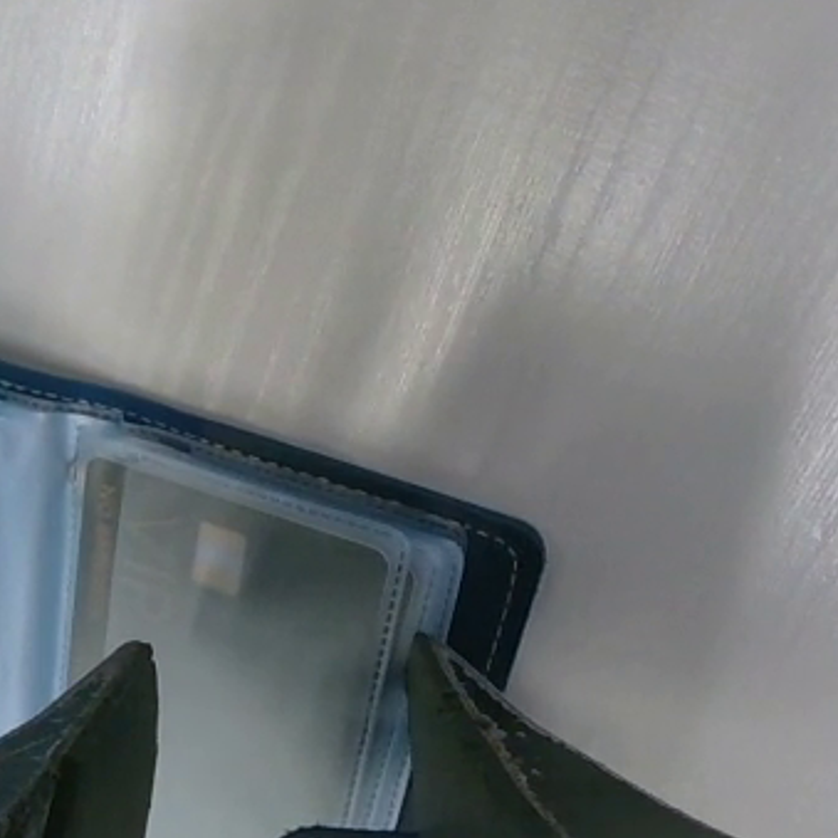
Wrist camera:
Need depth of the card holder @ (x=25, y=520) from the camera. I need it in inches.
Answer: 6.8
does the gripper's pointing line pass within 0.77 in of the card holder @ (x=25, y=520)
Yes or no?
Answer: No
